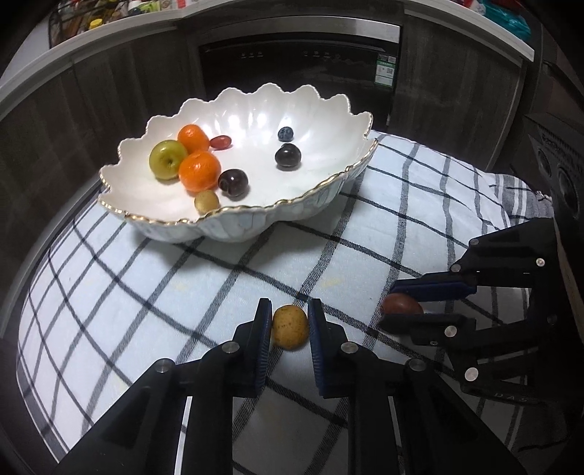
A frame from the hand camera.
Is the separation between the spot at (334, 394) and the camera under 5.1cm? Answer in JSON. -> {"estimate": false}
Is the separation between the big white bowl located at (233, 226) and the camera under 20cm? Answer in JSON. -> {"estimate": true}
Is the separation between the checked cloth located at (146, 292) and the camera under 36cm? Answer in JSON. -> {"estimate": true}
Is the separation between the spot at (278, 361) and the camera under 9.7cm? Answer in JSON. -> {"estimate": false}
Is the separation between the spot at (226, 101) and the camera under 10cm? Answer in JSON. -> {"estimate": false}
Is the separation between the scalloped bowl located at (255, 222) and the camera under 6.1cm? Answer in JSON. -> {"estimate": false}
